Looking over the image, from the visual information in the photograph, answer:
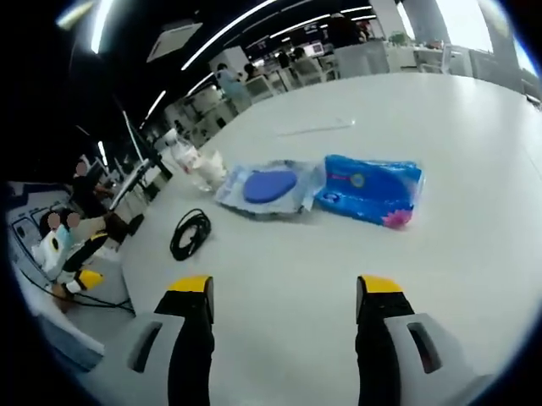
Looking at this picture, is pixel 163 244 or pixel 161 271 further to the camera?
pixel 163 244

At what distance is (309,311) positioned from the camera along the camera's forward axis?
0.148 metres

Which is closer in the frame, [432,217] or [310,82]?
[432,217]

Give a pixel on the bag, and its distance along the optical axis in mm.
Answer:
[271, 188], 295 mm

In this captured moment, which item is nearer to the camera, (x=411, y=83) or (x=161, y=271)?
(x=161, y=271)

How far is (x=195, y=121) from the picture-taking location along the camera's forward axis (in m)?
4.699

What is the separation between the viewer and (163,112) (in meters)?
4.113

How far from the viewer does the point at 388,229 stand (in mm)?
172

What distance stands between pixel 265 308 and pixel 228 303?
0.176ft

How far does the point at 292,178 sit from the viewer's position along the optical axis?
0.952 feet

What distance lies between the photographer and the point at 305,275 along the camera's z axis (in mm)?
179

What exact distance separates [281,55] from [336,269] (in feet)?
12.905

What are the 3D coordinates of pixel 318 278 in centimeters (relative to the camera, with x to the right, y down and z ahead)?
(3.8, 8.6, 17.1)

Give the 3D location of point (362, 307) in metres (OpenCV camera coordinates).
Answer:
(0.043, 0.059, 0.075)

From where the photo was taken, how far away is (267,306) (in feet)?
0.552

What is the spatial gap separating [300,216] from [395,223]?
0.409 ft

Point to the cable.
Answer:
(189, 233)

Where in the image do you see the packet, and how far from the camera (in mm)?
[370,189], 204 mm

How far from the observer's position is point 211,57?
3.957m

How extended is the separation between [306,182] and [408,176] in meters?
0.150
